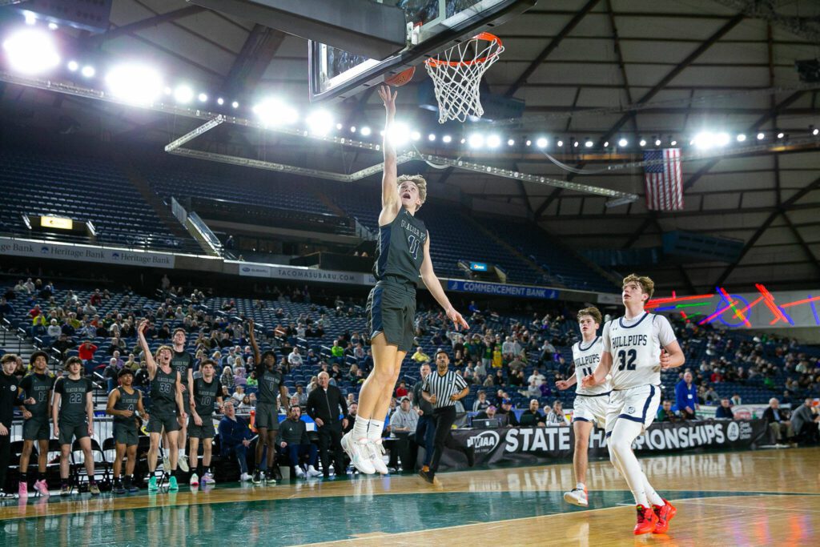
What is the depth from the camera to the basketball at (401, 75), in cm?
584.0
